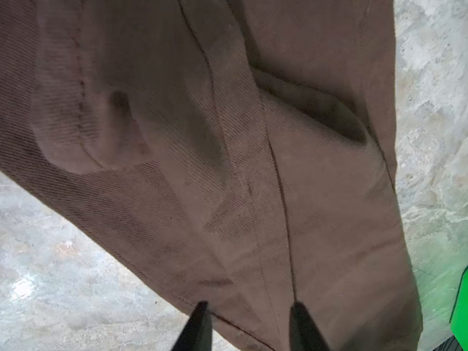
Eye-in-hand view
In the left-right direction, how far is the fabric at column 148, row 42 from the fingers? Left 4.1 centimetres.
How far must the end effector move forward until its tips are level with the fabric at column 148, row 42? 6.8 centimetres.
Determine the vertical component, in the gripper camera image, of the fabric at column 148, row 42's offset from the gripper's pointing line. Up 7.1 centimetres.
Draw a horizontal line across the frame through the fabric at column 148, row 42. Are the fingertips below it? Yes.
